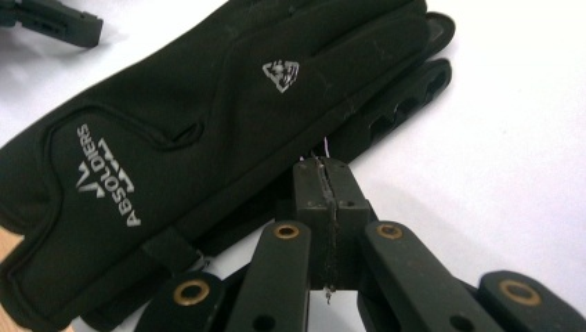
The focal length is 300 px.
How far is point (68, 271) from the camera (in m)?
0.104
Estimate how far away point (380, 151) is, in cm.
14.4
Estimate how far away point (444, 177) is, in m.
0.134
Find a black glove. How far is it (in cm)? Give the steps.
Position in the image: (130, 169)
Edge pixels: (157, 52), (248, 198)
Apparent size = √((248 - 157)² + (198 - 52)²) = 172 px
Real size ≈ 6.1 cm
Depth = focal length × real size / apparent size = 300 × 6.1 / 172 = 10.6 cm
